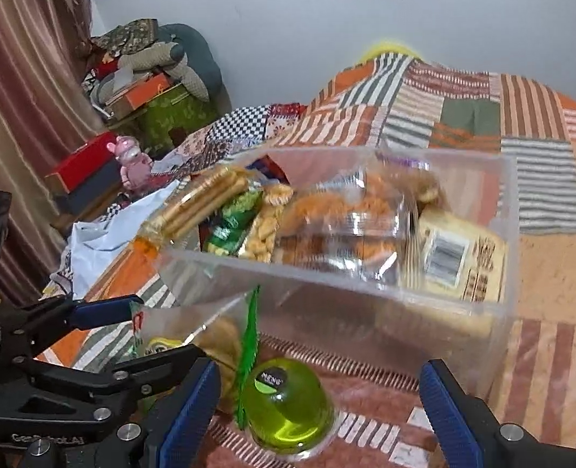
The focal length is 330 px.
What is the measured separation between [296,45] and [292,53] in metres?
0.044

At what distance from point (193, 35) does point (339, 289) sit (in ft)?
6.027

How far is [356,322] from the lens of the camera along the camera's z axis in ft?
0.517

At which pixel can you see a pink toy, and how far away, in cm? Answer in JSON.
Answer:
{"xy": [133, 162], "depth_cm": 104.4}

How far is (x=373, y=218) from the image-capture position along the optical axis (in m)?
0.160

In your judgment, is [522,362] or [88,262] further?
[88,262]

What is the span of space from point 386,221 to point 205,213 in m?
0.126

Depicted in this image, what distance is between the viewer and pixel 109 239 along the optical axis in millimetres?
757

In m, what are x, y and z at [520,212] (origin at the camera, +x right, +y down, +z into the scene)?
(0.239, -0.031, 0.288)

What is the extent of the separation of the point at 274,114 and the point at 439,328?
100.1cm

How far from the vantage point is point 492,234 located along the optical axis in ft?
0.546

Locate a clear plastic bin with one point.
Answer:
[485,309]

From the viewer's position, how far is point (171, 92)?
1.520m

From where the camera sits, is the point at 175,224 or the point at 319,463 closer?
the point at 319,463

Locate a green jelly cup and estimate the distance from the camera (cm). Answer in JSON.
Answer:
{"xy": [288, 408], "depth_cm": 14.6}

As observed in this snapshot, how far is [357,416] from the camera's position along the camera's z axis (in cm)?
15.9

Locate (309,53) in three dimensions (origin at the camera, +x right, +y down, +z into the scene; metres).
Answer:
(0.081, -0.872, 1.445)

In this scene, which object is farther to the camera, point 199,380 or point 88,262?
point 88,262

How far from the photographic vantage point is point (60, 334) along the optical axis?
170mm

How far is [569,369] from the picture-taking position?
12.9cm
